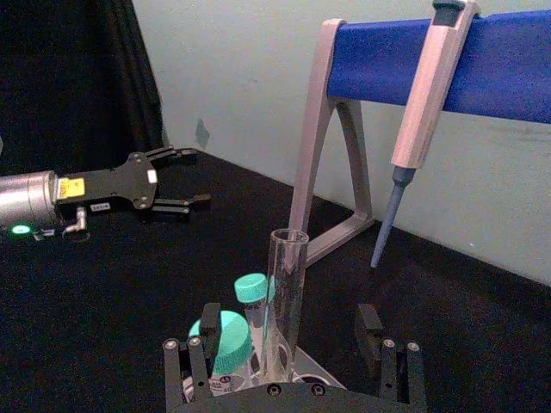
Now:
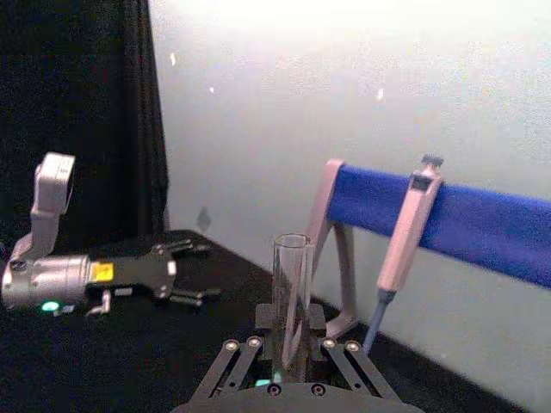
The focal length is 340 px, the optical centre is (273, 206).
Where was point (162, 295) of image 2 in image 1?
[143, 206]
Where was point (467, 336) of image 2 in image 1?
[499, 220]
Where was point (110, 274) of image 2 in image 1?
[82, 189]
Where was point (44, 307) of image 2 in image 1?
[14, 230]
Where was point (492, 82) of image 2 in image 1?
out of view
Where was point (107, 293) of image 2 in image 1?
[81, 210]
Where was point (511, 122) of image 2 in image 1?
out of view
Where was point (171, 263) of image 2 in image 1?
[152, 172]
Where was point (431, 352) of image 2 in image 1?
[457, 241]
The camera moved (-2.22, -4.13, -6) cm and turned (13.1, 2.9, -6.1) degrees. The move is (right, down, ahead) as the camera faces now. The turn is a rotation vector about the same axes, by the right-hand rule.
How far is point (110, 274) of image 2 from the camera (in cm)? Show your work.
Same point in image 1: (82, 189)
Lens distortion: small
Without the rotation = (82, 189) rotated by (-13.1, -2.9, 6.1) degrees = (56, 246)
Parallax in x = 56 - 110 = -54 px
Pixels from centre = 56 - 273 = -217 px
Depth = (focal length · move right - pixels from centre · move ahead) / parallax = (340 · (-2.22) - (-217) · (-6)) / (-54) = (-754.8 - 1302) / (-54) = -2056.8 / (-54) = 38.1 cm
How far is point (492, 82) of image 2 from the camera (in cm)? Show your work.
Same point in image 1: out of view, so can't triangulate
Estimated depth ≈ 38.1 cm
